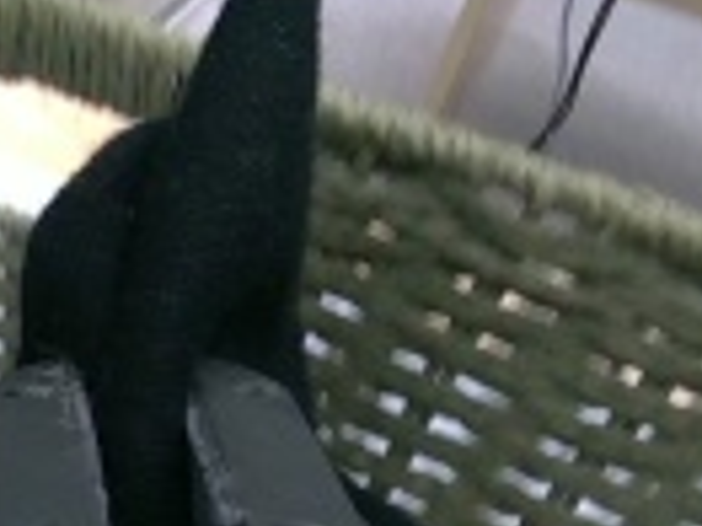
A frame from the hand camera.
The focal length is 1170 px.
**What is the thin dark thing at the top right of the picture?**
A cable or cord.

**How far is the point near <200, 217> from me, looking through this camera?**
About 4.6 inches.

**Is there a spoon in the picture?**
No.

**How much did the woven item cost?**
The photo can't show that.

